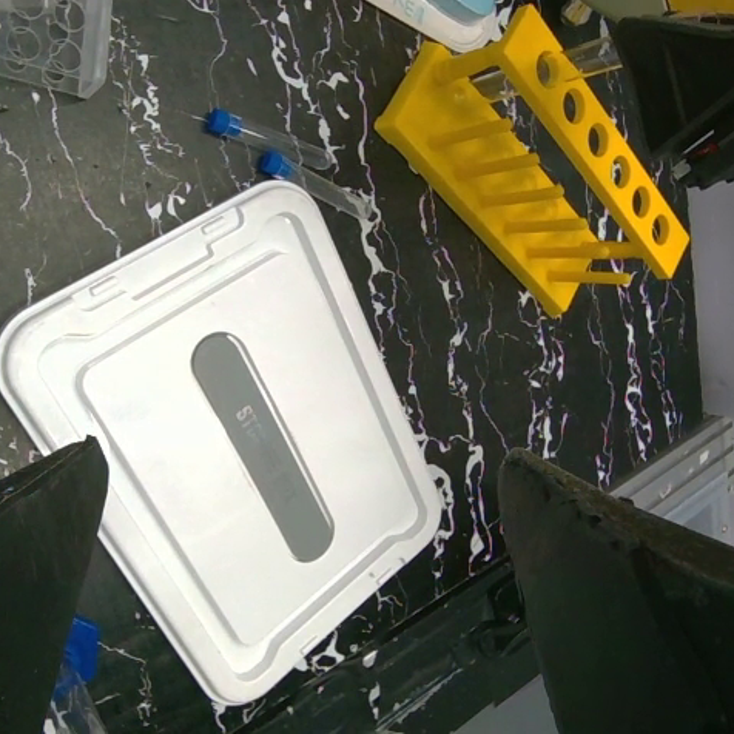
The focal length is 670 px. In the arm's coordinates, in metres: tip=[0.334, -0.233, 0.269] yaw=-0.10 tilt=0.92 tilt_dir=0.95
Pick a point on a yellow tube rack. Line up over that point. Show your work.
Yellow tube rack: pixel (440, 124)
Spot straight below the gripper: (53, 358)
Gap right in the image ≈ 0.262 m
Gap up in the image ≈ 0.151 m
Image right, in the arm's axes = (cos(yaw), sin(yaw)) = (cos(-0.10), sin(-0.10)) = (0.995, -0.100)
Image up, in the arm's axes = (-sin(yaw), cos(yaw)) = (0.100, 0.995)
Move = gap right * image right + gap up * image up = 0.262 * (0.995, -0.100) + 0.151 * (0.100, 0.995) = (0.276, 0.124) m
New position = tip + move = (0.334, -0.233) + (0.276, 0.124) = (0.610, -0.109) m
Distance to move = sqrt(0.276^2 + 0.124^2) = 0.303 m
Lined up before the move (within 0.02 m)? 0.303 >= 0.02, so no
